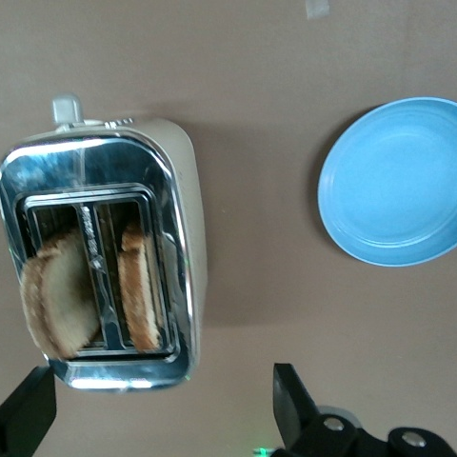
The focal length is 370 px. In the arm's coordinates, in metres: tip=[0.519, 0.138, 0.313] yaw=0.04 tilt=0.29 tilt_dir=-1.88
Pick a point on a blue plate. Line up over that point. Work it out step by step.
Blue plate: at (406, 185)
Going straight down, the gripper lands at: (206, 191)
Error right in the image ≈ 0.239 m
Error up in the image ≈ 0.010 m
Image right, in the arm's axes = (cos(yaw), sin(yaw)) = (cos(0.04), sin(0.04)) = (0.999, 0.040)
Image up, in the arm's axes = (-sin(yaw), cos(yaw)) = (-0.040, 0.999)
Move = error right × image right + error up × image up = 0.239 × (0.999, 0.040) + 0.010 × (-0.040, 0.999) = (0.238, 0.020) m
Target = tip + move = (0.519, 0.138) + (0.238, 0.020) = (0.757, 0.158) m
Length of the move = √(0.238² + 0.020²) = 0.239 m
Lined up to begin with (within 0.02 m)? 0.239 ≥ 0.02, so no
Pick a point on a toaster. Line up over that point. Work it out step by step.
Toaster: at (79, 176)
Going straight down, the gripper lands at: (206, 191)
Error right in the image ≈ -0.088 m
Error up in the image ≈ 0.058 m
Image right, in the arm's axes = (cos(yaw), sin(yaw)) = (cos(0.04), sin(0.04)) = (0.999, 0.040)
Image up, in the arm's axes = (-sin(yaw), cos(yaw)) = (-0.040, 0.999)
Move = error right × image right + error up × image up = -0.088 × (0.999, 0.040) + 0.058 × (-0.040, 0.999) = (-0.090, 0.054) m
Target = tip + move = (0.519, 0.138) + (-0.090, 0.054) = (0.429, 0.192) m
Length of the move = √((-0.090)² + 0.054²) = 0.105 m
Lined up to begin with (within 0.02 m)? 0.105 ≥ 0.02, so no
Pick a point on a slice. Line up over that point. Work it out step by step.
Slice: at (60, 309)
Going straight down, the gripper lands at: (206, 191)
Error right in the image ≈ -0.107 m
Error up in the image ≈ -0.046 m
Image right, in the arm's axes = (cos(yaw), sin(yaw)) = (cos(0.04), sin(0.04)) = (0.999, 0.040)
Image up, in the arm's axes = (-sin(yaw), cos(yaw)) = (-0.040, 0.999)
Move = error right × image right + error up × image up = -0.107 × (0.999, 0.040) + (-0.046) × (-0.040, 0.999) = (-0.105, -0.050) m
Target = tip + move = (0.519, 0.138) + (-0.105, -0.050) = (0.414, 0.088) m
Length of the move = √((-0.105)² + (-0.050)²) = 0.116 m
Lined up to begin with (within 0.02 m)? 0.116 ≥ 0.02, so no
